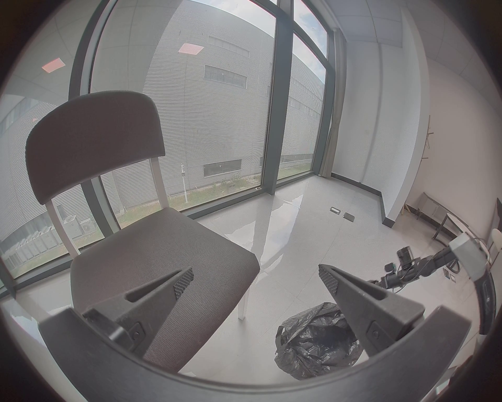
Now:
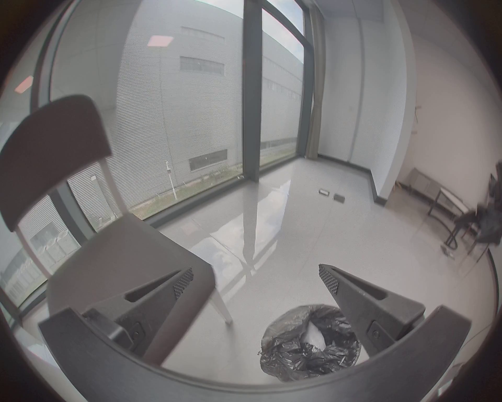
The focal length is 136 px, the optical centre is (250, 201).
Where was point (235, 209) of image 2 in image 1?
[248, 218]
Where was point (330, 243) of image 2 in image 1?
[337, 257]
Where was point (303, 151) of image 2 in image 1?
[318, 169]
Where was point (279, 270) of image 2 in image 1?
[289, 276]
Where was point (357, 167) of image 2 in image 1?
[368, 188]
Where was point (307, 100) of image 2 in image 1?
[325, 121]
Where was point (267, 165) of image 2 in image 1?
[283, 179]
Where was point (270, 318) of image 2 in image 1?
[278, 318]
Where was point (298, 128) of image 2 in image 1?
[314, 146]
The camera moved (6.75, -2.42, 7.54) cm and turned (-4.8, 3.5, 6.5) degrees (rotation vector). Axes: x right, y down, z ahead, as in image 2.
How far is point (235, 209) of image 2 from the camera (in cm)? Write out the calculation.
Match in image 1: (248, 218)
Lens distortion: small
Without the rotation = (248, 218) rotated by (4.8, -3.5, -6.5) degrees = (241, 207)
Parallax in x = 241 - 235 = 6 px, too small to triangulate
Depth ≈ 107.5 cm
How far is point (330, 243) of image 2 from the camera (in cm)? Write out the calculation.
Match in image 1: (337, 257)
Lens distortion: too large to triangulate
Depth ≈ 79.0 cm
